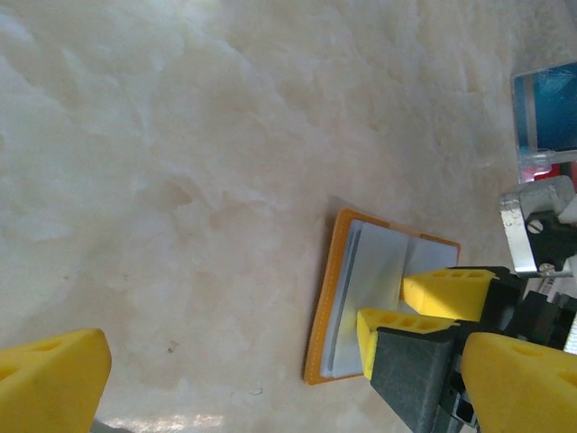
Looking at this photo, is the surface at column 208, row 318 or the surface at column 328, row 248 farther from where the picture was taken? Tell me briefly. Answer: The surface at column 328, row 248 is the farther one.
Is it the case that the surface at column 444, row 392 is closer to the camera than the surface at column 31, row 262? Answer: no
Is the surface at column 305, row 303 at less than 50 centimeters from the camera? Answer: yes
